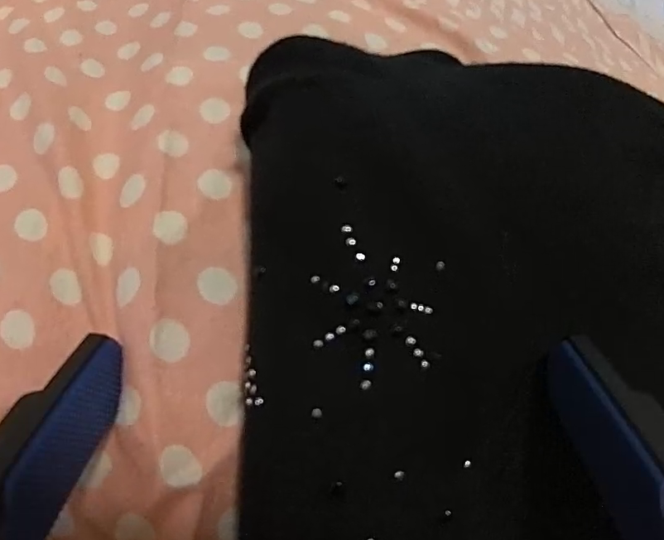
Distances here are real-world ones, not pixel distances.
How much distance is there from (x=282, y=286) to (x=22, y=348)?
0.064 metres

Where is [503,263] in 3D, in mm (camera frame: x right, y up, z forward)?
(37, 1, 106)

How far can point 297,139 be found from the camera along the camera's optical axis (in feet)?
0.387

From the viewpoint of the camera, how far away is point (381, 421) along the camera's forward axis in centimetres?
9.3

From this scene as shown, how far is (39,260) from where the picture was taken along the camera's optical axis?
0.373 feet

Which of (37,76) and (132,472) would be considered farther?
(37,76)

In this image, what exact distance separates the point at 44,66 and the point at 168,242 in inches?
3.46

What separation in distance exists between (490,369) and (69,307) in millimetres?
96

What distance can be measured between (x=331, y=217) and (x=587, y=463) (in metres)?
0.073

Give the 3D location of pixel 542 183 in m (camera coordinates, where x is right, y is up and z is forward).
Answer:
(0.050, 0.019, 0.111)

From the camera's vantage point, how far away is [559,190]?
0.362ft

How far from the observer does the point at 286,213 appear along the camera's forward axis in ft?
0.366

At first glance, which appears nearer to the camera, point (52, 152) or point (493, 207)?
point (493, 207)

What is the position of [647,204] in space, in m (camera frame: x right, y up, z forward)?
(0.081, 0.014, 0.111)

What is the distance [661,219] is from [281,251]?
0.316 feet

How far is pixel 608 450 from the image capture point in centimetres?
7.6

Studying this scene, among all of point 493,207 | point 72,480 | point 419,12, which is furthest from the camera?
point 419,12

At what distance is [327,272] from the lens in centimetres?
10.5

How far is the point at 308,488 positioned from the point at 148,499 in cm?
3.5

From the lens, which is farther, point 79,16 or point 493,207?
point 79,16

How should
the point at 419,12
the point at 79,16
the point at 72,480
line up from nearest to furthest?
the point at 72,480 < the point at 79,16 < the point at 419,12

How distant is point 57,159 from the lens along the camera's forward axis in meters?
0.130

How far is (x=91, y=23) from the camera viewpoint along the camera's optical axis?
16.5 cm
